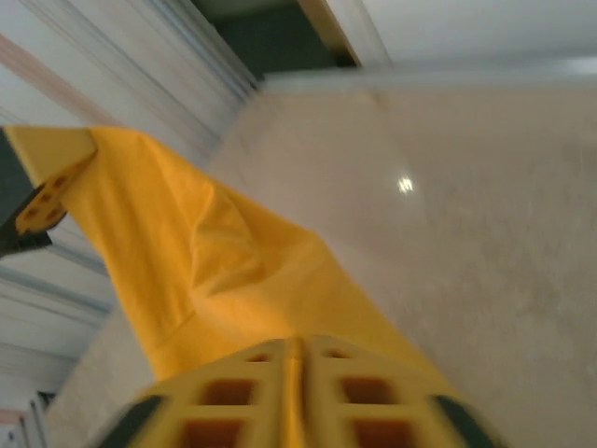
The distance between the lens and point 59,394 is 0.63 metres.
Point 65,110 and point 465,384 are 0.68 metres apart.
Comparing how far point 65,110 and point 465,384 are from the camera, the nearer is point 465,384.
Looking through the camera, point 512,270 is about 0.32 metres away.
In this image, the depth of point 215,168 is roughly 0.69 metres.
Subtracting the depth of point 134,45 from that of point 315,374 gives -0.57 metres.
